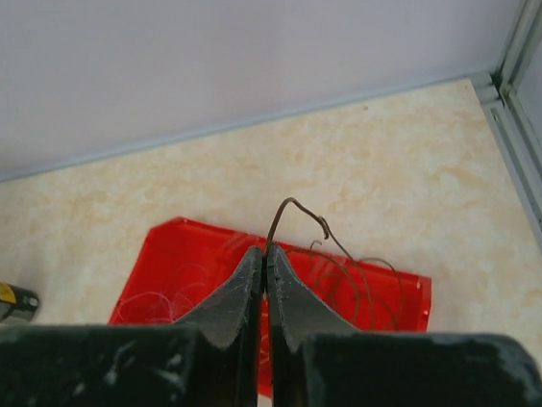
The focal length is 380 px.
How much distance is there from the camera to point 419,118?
572 mm

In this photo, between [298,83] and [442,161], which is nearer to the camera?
[442,161]

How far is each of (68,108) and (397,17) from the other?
20.39 inches

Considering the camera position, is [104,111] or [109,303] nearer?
[109,303]

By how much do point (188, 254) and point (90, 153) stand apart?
1.023ft

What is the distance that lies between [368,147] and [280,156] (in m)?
0.139

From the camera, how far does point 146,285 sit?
1.690ft

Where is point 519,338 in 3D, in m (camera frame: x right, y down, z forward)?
(0.281, 0.152, 0.419)

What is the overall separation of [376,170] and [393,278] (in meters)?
0.175

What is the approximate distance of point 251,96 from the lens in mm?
610

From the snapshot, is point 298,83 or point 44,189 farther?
point 44,189

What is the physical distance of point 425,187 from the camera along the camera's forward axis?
52.3cm

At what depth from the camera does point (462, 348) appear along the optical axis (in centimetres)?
3.3

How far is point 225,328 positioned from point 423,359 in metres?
0.047

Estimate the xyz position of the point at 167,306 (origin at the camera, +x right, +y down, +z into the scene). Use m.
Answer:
(-0.149, 0.148, 0.542)

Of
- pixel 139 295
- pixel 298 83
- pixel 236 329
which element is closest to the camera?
pixel 236 329

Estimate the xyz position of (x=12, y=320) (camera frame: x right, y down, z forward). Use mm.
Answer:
(-388, 176, 564)

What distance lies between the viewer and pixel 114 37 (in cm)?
49.8

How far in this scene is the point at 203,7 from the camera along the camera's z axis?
0.469 metres

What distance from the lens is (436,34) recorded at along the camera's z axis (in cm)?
52.3

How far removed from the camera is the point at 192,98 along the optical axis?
60.7 cm

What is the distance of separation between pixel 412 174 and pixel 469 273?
155mm

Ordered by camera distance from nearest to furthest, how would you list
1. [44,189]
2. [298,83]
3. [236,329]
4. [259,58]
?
1. [236,329]
2. [259,58]
3. [298,83]
4. [44,189]
